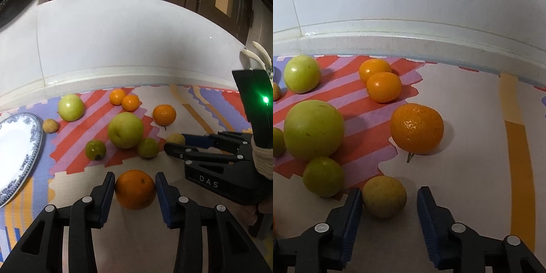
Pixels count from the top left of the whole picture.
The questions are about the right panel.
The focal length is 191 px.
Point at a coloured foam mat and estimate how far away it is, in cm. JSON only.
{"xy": [480, 144], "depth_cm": 15.3}
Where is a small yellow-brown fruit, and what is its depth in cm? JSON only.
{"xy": [384, 196], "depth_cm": 10.8}
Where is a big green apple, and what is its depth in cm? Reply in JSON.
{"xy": [313, 129], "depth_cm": 12.2}
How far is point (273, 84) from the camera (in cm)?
20.6
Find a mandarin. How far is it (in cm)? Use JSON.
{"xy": [417, 127], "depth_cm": 12.9}
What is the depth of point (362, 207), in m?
0.124
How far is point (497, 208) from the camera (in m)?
0.115
